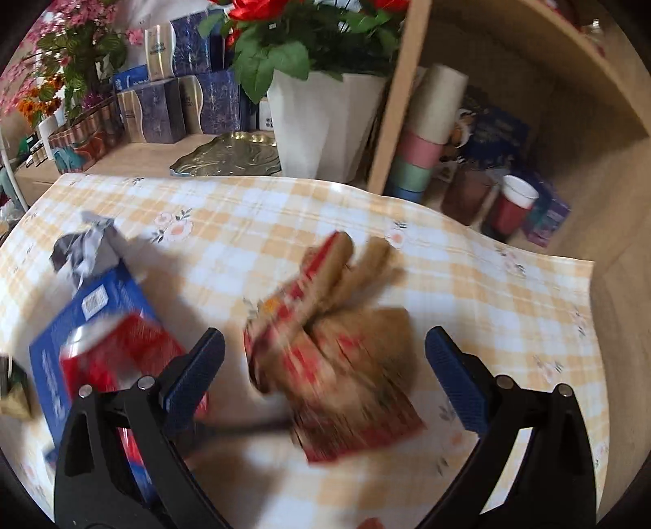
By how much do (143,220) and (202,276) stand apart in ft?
0.464

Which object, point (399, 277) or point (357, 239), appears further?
point (357, 239)

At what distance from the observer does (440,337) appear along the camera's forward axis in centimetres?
9.4

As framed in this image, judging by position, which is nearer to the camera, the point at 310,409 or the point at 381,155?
the point at 310,409

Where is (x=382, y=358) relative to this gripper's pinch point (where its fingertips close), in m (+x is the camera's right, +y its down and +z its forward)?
(0.032, 0.021, 0.008)

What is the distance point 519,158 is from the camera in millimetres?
433

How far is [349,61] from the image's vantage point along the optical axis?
213 millimetres

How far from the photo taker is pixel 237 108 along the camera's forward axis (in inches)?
17.92

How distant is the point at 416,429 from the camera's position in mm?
112

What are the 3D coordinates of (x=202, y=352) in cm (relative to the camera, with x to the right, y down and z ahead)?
(-4.8, 3.6, 8.5)

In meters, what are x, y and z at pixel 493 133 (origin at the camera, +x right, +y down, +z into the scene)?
(0.375, -0.285, 0.413)

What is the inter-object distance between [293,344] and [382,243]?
0.323 feet

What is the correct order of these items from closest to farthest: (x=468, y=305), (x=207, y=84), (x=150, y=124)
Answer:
(x=468, y=305), (x=207, y=84), (x=150, y=124)

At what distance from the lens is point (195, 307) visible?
0.199m

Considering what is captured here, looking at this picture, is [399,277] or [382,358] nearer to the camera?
[382,358]

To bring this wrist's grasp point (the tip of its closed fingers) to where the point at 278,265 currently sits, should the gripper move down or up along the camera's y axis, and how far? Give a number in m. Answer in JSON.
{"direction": "up", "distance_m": 0.032}

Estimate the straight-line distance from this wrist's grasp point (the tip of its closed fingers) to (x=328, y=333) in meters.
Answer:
0.015

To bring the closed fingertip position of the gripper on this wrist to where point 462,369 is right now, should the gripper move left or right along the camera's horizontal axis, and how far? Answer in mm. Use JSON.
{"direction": "right", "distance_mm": 47}

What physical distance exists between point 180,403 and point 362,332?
110mm

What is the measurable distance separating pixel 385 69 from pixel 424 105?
0.066 meters

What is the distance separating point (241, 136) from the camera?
0.500m

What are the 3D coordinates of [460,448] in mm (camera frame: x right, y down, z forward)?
(110, 153, 139)

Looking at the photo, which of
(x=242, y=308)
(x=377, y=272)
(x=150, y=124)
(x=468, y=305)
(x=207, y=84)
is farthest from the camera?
(x=150, y=124)

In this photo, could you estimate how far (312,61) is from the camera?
193mm

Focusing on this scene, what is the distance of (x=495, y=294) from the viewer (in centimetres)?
25.2

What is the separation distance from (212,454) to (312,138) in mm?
349

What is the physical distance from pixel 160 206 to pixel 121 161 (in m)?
0.360
